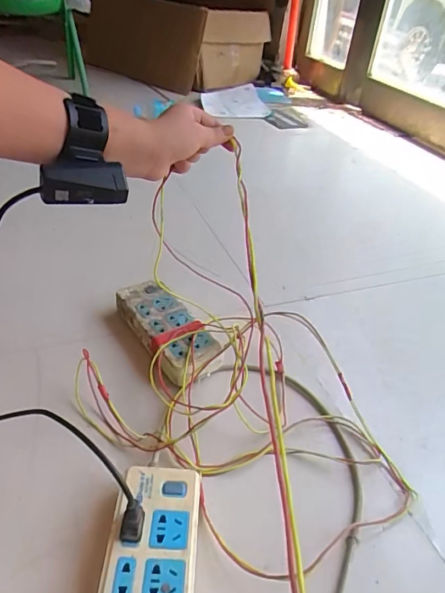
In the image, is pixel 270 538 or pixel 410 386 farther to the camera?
pixel 410 386

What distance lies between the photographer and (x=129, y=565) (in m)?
0.370

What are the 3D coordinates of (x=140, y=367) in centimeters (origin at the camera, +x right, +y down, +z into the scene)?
(-10.8, 9.4, 57.8)

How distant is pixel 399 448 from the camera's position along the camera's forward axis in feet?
1.727

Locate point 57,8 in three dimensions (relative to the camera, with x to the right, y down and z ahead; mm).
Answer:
(-488, -854, 1298)

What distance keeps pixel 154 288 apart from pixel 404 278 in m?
0.456

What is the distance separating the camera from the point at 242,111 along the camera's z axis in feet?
4.992

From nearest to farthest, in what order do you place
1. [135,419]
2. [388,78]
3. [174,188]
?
[135,419] → [174,188] → [388,78]

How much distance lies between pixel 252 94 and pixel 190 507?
5.360 feet

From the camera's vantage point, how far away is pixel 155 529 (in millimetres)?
396

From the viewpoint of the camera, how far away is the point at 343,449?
0.520 metres

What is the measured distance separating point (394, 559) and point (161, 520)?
0.228m

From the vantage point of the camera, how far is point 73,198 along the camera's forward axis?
0.372 meters

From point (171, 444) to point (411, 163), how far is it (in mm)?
1128

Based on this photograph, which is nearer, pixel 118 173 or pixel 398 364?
pixel 118 173

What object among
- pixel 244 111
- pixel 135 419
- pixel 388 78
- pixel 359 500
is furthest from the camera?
pixel 388 78

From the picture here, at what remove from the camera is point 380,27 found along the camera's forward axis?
170.1cm

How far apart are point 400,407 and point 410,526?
0.520ft

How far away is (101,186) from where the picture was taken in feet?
1.239

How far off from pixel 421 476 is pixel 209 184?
0.526 m

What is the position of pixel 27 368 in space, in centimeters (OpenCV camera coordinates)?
(-25.7, 9.5, 57.8)

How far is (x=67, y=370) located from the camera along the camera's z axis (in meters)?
0.580

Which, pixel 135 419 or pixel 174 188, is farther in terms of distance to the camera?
pixel 174 188
